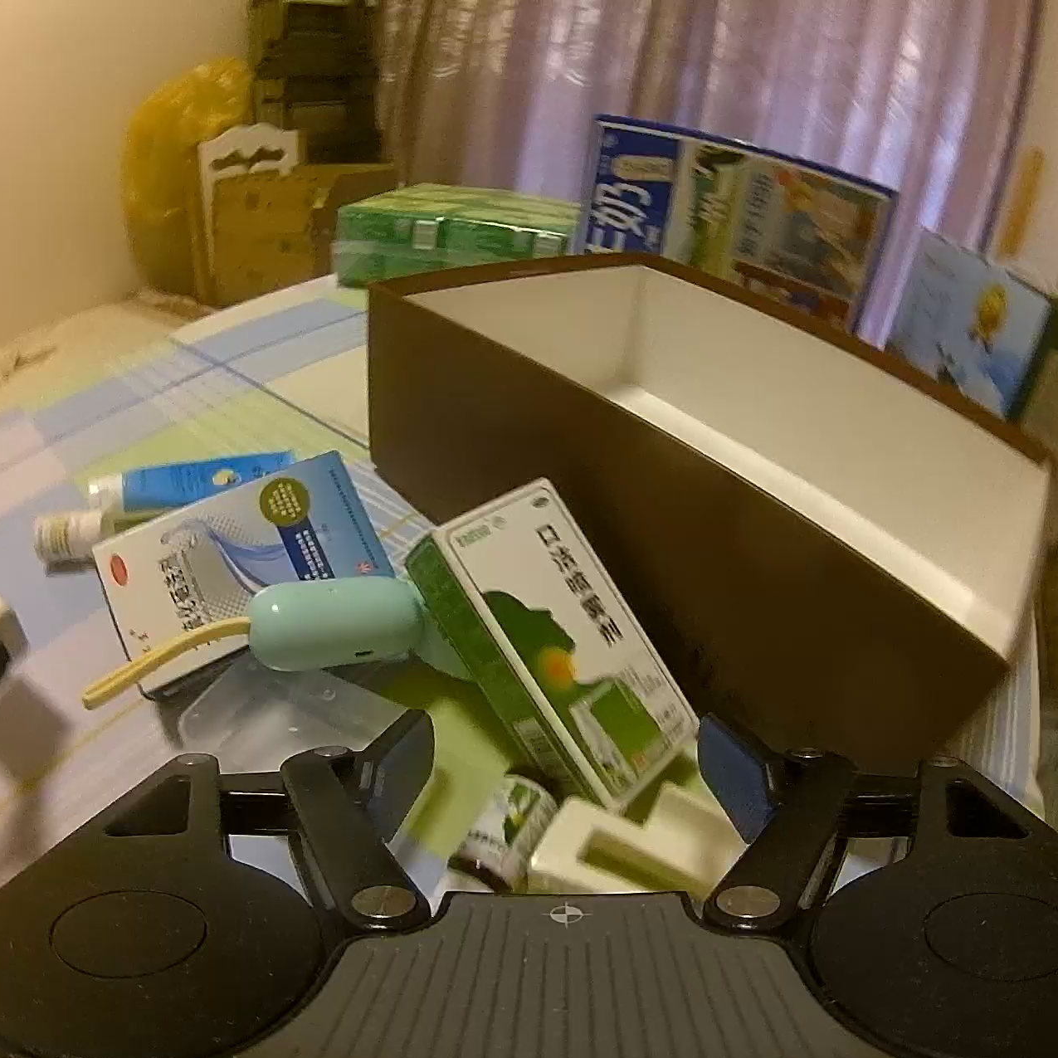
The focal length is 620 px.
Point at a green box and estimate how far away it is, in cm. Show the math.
Position in the image: (514, 586)
Edges: (469, 514), (641, 787)
Apparent size = √((641 - 469)² + (787 - 514)²) = 323 px
Actual size ≈ 11.2 cm
Depth = focal length · actual size / apparent size = 620 · 11.2 / 323 = 21.5 cm
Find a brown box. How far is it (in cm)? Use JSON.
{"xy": [813, 526], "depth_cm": 17.5}
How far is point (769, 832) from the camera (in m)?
0.070
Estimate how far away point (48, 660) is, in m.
0.221
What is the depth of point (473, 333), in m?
0.250
